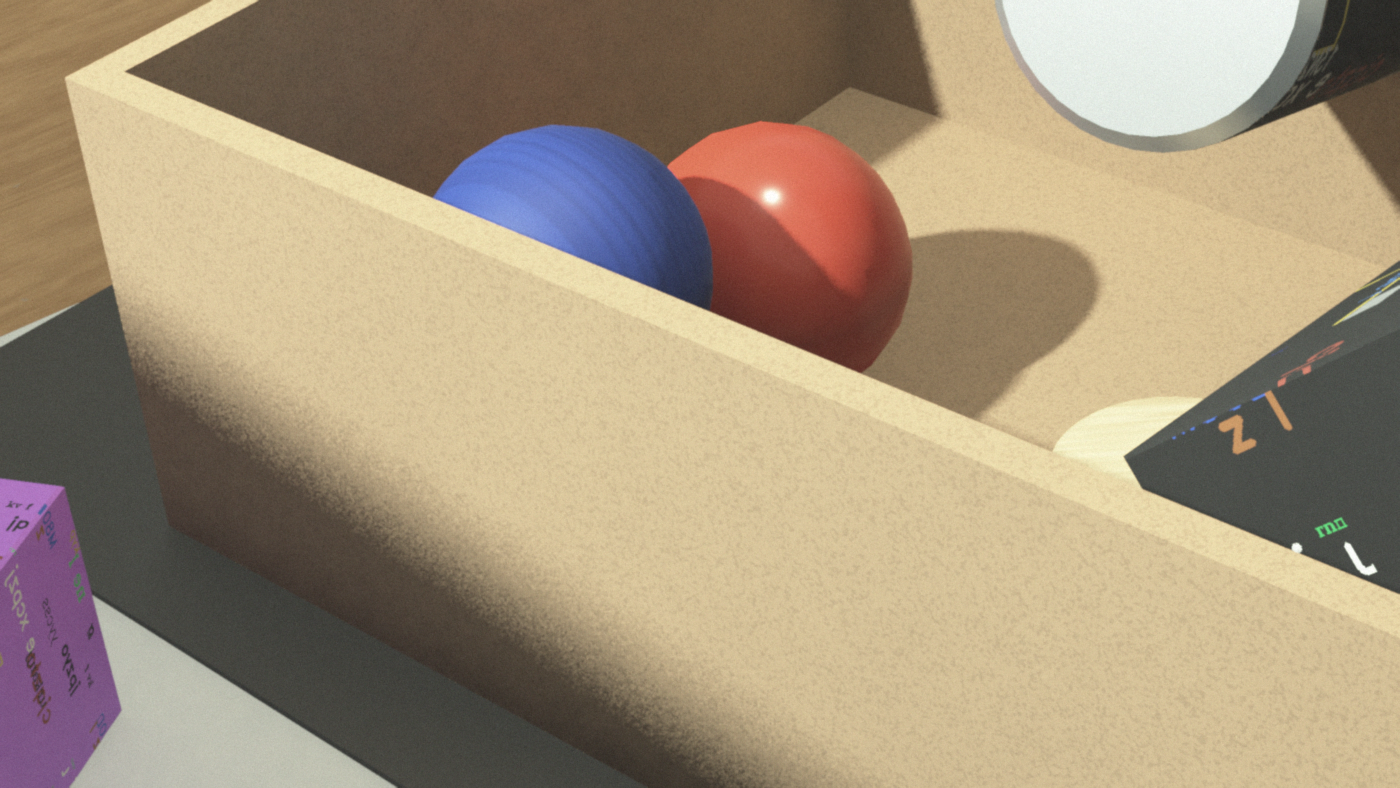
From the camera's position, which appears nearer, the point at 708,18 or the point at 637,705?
the point at 637,705

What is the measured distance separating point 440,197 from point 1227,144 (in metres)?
0.23

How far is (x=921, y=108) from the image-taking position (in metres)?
0.77

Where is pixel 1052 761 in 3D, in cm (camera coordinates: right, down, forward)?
(6.1, 6.3, 46.8)

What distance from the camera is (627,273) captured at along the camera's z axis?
573 mm

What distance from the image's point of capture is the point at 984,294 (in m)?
0.69

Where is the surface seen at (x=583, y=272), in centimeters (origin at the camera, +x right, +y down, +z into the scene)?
(-2.1, -2.2, 49.8)

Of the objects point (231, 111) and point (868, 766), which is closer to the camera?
point (868, 766)

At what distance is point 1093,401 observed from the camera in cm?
65.3

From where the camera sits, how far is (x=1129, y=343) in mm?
672

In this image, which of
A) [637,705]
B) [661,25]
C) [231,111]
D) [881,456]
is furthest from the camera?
[661,25]

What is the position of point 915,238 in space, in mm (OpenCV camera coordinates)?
(57, -41, 718)

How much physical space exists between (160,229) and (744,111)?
21.8 cm

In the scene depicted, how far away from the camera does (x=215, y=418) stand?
0.60 metres

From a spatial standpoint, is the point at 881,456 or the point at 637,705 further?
the point at 637,705

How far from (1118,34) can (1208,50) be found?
2.0cm

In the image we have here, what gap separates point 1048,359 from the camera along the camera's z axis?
2.193 ft

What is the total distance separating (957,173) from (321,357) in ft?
0.79

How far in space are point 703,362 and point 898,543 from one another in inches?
1.85

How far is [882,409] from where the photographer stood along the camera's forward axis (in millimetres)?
457

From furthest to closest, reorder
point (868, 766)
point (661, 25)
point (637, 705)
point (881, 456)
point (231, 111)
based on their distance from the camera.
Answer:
point (661, 25) > point (231, 111) > point (637, 705) > point (868, 766) > point (881, 456)

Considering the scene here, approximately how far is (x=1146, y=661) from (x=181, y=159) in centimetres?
23.3

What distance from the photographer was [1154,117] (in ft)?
1.82
